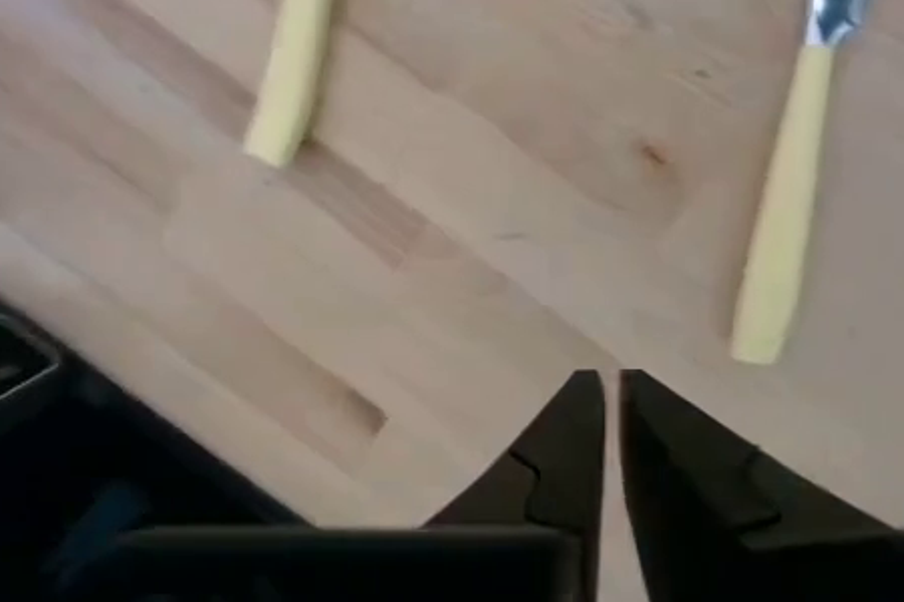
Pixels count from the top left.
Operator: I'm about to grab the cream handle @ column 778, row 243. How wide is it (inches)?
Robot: approximately 0.7 inches
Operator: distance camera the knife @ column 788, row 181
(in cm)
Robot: approximately 22.0 centimeters
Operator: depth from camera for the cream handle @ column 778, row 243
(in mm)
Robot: approximately 229 millimeters
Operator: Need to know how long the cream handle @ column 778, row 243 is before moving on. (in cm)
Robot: approximately 11.3 centimeters
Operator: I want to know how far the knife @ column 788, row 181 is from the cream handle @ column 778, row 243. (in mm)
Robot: approximately 22 millimeters
